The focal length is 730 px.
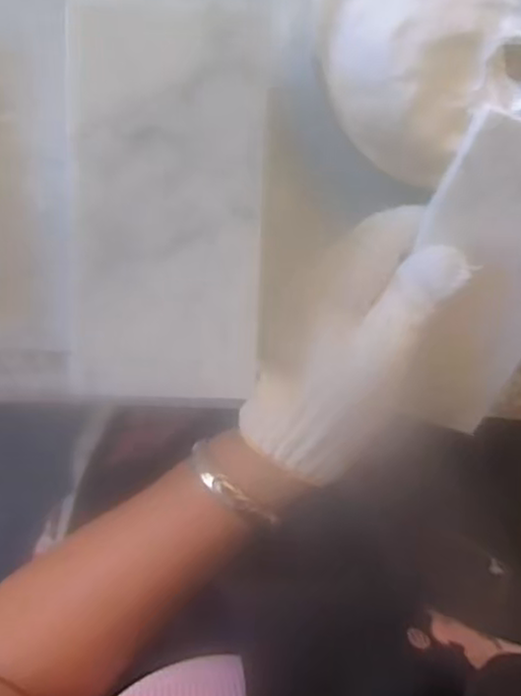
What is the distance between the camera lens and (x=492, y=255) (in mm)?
321

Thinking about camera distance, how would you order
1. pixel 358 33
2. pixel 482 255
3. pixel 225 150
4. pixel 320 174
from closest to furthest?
pixel 225 150, pixel 482 255, pixel 358 33, pixel 320 174

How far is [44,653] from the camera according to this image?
1.075 ft

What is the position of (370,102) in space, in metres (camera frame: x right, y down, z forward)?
(0.055, -0.122, 0.362)

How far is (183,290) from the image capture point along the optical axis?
284 mm

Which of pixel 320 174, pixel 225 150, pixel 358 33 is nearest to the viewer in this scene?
pixel 225 150

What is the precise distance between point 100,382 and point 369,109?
0.193 m

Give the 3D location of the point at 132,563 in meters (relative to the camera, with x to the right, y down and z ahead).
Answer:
(-0.060, 0.101, 0.342)

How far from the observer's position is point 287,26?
387 mm

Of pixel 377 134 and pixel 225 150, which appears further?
pixel 377 134

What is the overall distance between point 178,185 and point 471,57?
0.183 meters

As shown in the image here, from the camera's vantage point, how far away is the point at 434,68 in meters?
0.359

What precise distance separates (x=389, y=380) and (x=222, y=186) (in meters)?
0.116

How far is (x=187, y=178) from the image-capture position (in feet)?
0.917

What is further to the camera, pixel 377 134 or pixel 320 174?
pixel 320 174

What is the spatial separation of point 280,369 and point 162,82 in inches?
5.12

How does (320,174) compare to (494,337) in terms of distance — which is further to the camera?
(320,174)

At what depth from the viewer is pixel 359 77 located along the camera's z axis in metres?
0.358

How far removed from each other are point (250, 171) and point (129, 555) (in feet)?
0.616

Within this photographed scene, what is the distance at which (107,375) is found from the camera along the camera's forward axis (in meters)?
0.288

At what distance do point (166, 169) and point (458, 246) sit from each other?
0.434 ft

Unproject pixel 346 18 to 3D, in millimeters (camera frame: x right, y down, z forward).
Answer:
(42, -161, 354)

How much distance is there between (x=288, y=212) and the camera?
1.332ft
